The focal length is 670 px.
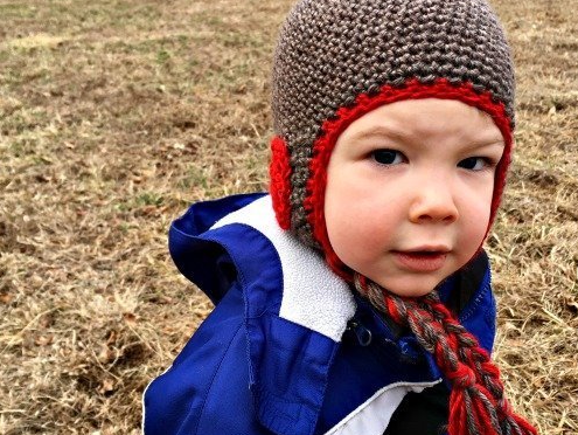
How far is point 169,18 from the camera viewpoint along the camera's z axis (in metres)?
6.74

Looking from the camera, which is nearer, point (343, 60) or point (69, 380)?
point (343, 60)

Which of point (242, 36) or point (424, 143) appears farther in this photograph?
point (242, 36)

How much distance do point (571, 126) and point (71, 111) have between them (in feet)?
9.92

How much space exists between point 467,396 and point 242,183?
2.39 metres

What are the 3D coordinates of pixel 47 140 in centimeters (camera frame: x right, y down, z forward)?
(-135, -43, 378)

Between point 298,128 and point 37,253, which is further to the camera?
point 37,253

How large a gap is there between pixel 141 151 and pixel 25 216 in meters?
0.82

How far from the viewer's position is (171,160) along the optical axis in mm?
3625

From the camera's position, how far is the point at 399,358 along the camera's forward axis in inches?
43.5

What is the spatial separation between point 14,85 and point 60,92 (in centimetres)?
38

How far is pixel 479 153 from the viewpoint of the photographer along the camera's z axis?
99cm

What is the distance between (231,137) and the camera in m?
3.89

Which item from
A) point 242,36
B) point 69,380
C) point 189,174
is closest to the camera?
point 69,380

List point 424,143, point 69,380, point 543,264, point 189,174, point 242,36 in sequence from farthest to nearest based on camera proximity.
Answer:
point 242,36 → point 189,174 → point 543,264 → point 69,380 → point 424,143

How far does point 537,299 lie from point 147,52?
4.00 meters

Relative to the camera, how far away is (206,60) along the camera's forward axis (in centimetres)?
530

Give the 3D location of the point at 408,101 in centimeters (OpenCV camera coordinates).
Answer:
(17, -17, 96)

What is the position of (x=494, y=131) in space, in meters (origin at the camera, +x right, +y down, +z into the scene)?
(0.31, -0.13, 1.00)

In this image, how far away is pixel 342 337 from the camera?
1094 millimetres

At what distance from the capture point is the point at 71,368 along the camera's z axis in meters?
2.26

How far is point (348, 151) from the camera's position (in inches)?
39.0

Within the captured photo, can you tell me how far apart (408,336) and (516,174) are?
8.23 ft
